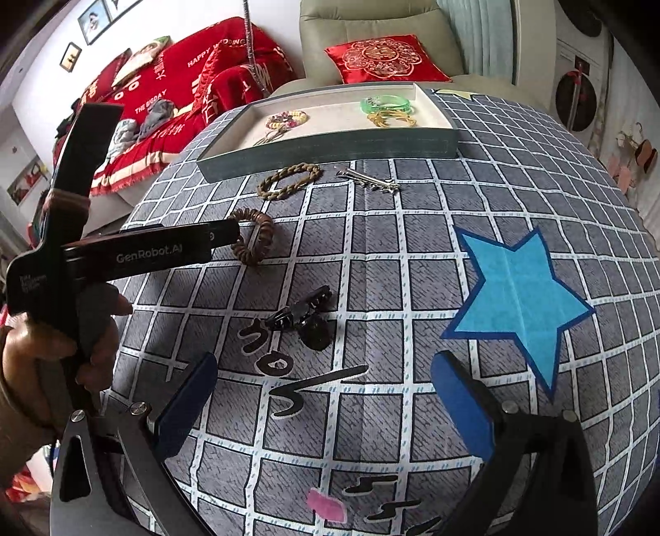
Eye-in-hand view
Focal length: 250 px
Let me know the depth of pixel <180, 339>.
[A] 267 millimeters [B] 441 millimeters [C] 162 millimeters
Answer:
C
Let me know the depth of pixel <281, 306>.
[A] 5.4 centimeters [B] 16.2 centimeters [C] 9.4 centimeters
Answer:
B
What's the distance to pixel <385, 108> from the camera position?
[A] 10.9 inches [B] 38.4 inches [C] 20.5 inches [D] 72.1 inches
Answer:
A
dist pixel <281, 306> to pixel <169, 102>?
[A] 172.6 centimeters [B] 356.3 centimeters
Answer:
A
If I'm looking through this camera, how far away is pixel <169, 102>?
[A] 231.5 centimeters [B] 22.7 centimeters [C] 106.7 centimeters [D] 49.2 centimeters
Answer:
C
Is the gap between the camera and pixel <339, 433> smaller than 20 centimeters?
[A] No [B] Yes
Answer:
B
